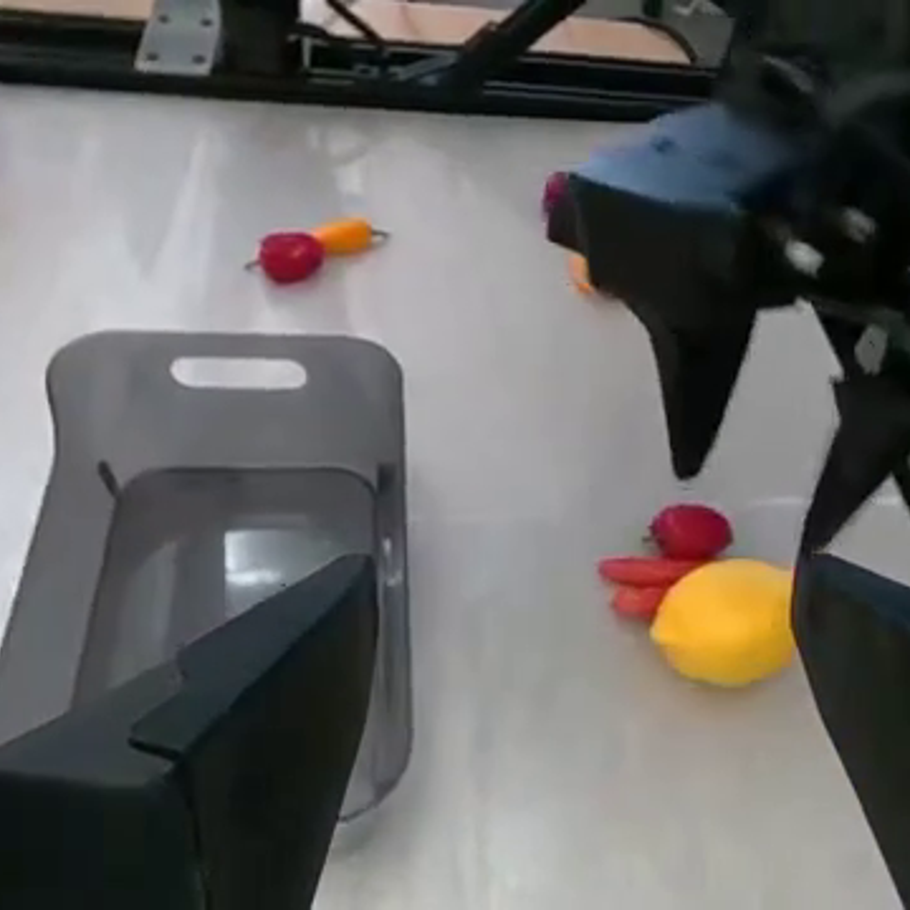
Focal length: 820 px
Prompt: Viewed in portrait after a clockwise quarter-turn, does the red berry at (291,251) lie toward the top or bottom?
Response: top

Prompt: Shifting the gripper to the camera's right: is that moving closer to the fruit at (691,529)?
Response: yes

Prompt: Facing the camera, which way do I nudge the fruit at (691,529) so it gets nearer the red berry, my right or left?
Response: right

